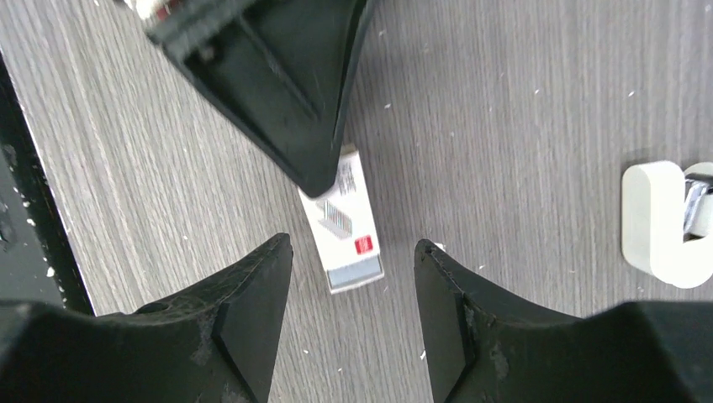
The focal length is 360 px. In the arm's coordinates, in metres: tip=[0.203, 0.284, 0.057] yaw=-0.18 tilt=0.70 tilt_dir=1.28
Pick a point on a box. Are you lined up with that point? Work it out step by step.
Box: pixel (340, 217)
Spot straight below the gripper: (347, 228)
Offset right in the image ≈ -0.003 m
Offset up in the image ≈ 0.006 m
Image right, in the arm's axes = (cos(yaw), sin(yaw)) = (cos(-0.18), sin(-0.18)) = (0.984, -0.179)
Image up, in the arm's axes = (-sin(yaw), cos(yaw)) = (0.179, 0.984)
Move = offset right × image right + offset up × image up = -0.003 × (0.984, -0.179) + 0.006 × (0.179, 0.984) = (-0.002, 0.006) m
Target = tip + move = (0.203, 0.284) + (-0.002, 0.006) = (0.201, 0.290) m
Distance to move = √((-0.002)² + 0.006²) = 0.006 m
Lined up (within 0.02 m)? 0.006 < 0.02, so yes
